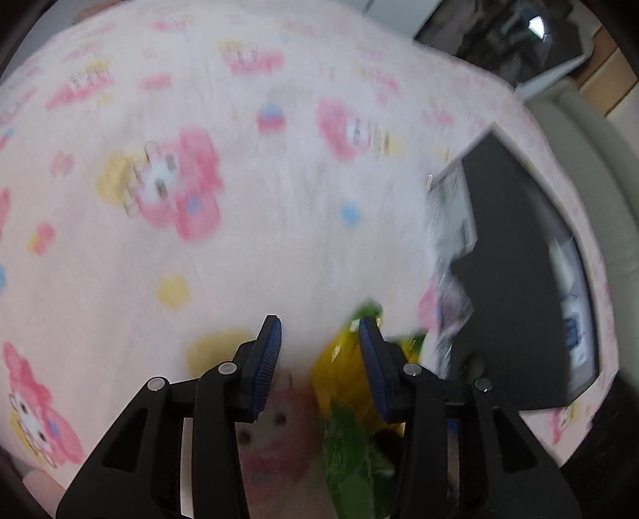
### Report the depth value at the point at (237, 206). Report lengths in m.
around 0.143m

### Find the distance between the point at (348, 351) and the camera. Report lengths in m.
around 0.126m

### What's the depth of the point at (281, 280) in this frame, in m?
around 0.135m

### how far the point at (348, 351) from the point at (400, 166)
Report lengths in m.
around 0.180m

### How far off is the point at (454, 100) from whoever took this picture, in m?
around 0.473m

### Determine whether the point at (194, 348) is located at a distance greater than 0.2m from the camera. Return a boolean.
false

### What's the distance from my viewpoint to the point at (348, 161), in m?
around 0.192m

